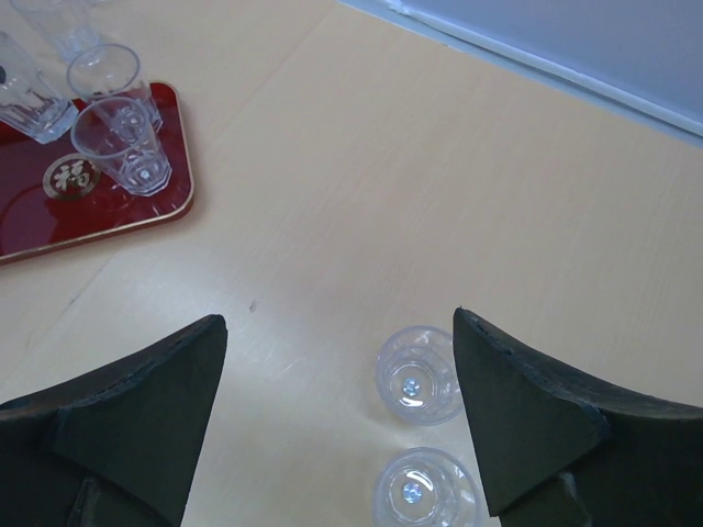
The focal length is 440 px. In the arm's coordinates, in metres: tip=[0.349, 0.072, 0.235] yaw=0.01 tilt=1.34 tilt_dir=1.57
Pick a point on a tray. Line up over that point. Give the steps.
Tray: pixel (59, 203)
Going straight down, the gripper lands at: (346, 412)
Gap right in the picture ≈ -0.271 m
Gap up in the picture ≈ 0.189 m
Picture right, in the arm's axes = (cos(yaw), sin(yaw)) = (cos(0.01), sin(0.01)) = (1.000, 0.010)
Picture up, in the arm's axes = (-sin(yaw), cos(yaw)) = (-0.010, 1.000)
Move = gap right · picture right + gap up · picture up = -0.271 · (1.000, 0.010) + 0.189 · (-0.010, 1.000) = (-0.273, 0.186) m
New position = tip + move = (0.349, 0.072) + (-0.273, 0.186) = (0.076, 0.258) m
Distance to move = √((-0.273)² + 0.186²) = 0.330 m
Already lined up (within 0.02 m)? 0.330 ≥ 0.02, so no
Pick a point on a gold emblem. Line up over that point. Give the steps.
Gold emblem: pixel (71, 176)
Going straight down, the gripper lands at: (346, 412)
Gap right in the picture ≈ -0.267 m
Gap up in the picture ≈ 0.220 m
Picture right, in the arm's axes = (cos(yaw), sin(yaw)) = (cos(0.01), sin(0.01)) = (1.000, 0.010)
Picture up, in the arm's axes = (-sin(yaw), cos(yaw)) = (-0.010, 1.000)
Move = gap right · picture right + gap up · picture up = -0.267 · (1.000, 0.010) + 0.220 · (-0.010, 1.000) = (-0.269, 0.217) m
New position = tip + move = (0.349, 0.072) + (-0.269, 0.217) = (0.080, 0.289) m
Distance to move = √((-0.269)² + 0.217²) = 0.346 m
Already lined up (within 0.02 m)? 0.346 ≥ 0.02, so no
